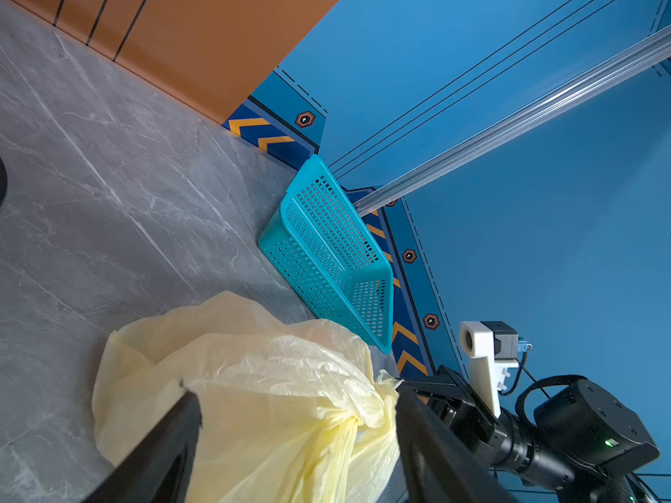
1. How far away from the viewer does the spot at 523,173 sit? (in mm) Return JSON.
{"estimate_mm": 820}
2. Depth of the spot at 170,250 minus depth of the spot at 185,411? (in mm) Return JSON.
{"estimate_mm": 286}
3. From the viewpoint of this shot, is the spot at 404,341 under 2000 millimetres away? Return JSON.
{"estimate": true}
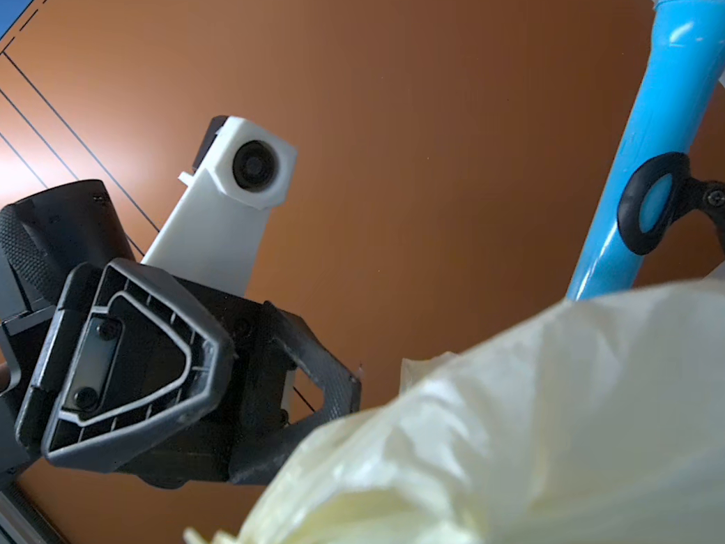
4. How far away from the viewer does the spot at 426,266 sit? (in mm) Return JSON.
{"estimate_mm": 570}
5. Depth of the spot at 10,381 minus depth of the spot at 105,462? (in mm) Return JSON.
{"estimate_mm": 86}
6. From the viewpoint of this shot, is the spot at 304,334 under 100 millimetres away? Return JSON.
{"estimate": false}
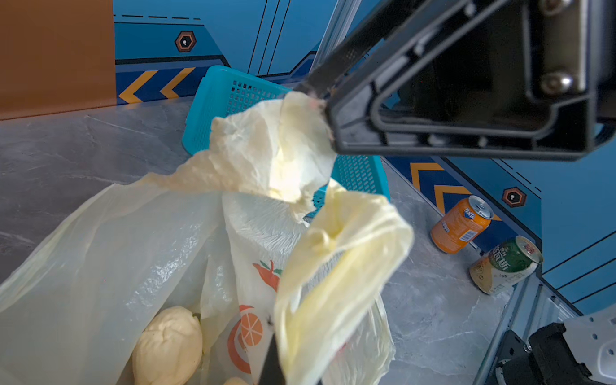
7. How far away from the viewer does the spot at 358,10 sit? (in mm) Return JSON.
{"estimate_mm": 815}
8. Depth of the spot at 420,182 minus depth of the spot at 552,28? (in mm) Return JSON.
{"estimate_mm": 721}
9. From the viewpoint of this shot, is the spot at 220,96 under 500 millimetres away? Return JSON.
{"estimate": false}
